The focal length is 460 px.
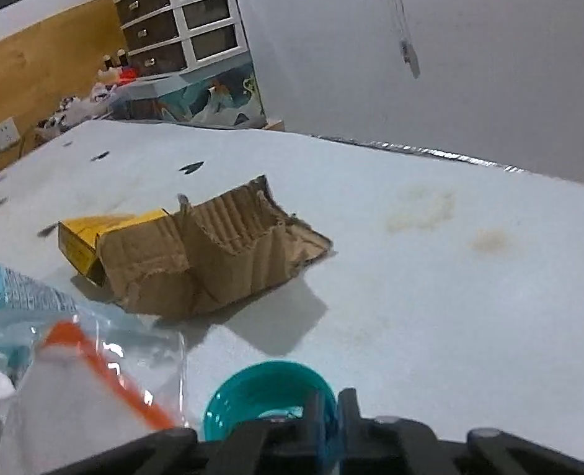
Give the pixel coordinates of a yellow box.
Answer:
(89, 236)

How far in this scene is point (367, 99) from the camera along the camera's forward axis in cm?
106.0

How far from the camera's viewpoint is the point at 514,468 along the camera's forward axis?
66 mm

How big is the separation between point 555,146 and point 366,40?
0.472 m

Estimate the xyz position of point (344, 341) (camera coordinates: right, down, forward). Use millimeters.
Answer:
(24, 48, 207)

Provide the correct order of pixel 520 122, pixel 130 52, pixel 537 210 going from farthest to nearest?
pixel 130 52
pixel 520 122
pixel 537 210

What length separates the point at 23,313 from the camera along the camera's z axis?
22.4 centimetres

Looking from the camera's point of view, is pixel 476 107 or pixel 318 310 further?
pixel 476 107

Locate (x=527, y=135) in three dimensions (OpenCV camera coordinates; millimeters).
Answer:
(444, -206, 790)

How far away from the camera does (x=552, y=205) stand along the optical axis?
0.252 metres

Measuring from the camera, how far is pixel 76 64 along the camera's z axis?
143.1cm

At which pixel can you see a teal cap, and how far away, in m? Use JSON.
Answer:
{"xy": [263, 400], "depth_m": 0.144}

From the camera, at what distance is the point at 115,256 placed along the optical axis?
24.9 centimetres

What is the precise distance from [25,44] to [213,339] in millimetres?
1565

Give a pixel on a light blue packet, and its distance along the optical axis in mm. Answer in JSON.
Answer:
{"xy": [15, 298], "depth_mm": 224}

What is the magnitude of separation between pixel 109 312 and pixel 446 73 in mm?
816

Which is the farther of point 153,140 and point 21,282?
point 153,140

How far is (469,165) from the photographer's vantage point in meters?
0.321

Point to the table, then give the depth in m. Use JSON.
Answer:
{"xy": [511, 301], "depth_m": 0.198}

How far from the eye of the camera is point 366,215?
296mm

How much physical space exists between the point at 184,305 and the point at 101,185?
34.0cm
